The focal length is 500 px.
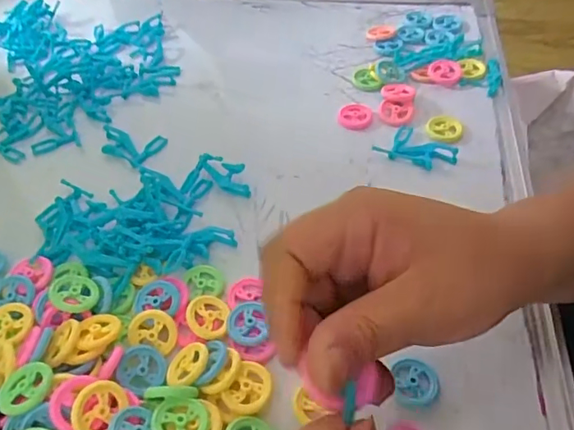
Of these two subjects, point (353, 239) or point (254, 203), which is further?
point (254, 203)

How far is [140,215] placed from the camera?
35.9 cm

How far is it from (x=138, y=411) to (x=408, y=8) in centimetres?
48.9

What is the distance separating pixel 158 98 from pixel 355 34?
0.710 feet

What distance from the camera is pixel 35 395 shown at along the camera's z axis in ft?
0.860

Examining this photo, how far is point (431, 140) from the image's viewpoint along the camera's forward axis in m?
0.423

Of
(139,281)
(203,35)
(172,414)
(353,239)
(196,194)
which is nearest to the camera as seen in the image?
(353,239)

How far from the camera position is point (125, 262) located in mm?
339

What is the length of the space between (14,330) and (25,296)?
2.7cm

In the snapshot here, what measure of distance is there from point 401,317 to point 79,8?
573mm

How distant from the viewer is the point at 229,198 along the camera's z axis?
39.2 cm

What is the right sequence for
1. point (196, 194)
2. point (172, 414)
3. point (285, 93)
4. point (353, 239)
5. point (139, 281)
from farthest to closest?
point (285, 93) → point (196, 194) → point (139, 281) → point (172, 414) → point (353, 239)

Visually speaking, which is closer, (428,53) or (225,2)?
(428,53)

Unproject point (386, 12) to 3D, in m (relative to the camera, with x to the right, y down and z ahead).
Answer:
(0.108, -0.221, 0.555)

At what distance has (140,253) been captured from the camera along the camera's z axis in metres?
0.343

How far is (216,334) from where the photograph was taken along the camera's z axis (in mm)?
311

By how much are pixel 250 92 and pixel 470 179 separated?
8.75 inches

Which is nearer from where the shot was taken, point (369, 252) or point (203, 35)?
point (369, 252)

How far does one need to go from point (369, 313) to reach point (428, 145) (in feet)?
0.856

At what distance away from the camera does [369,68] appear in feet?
1.569

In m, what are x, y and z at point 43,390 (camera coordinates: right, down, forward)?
(-0.130, 0.094, 0.265)

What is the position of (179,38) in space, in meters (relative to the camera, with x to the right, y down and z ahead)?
(-0.117, -0.193, 0.547)

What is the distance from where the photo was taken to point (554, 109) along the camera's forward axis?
706 mm
